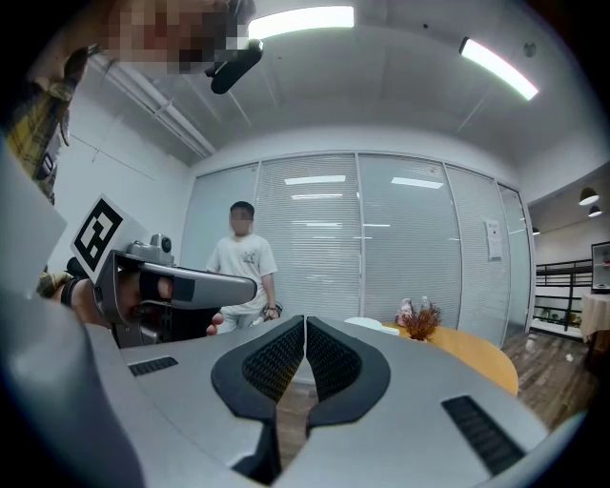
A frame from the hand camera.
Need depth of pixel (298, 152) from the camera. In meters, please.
1.419
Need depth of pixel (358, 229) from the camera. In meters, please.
1.223
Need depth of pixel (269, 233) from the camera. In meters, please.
1.334
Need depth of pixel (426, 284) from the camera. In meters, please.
1.058
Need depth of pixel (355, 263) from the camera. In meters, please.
1.189
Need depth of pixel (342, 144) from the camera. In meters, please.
1.360
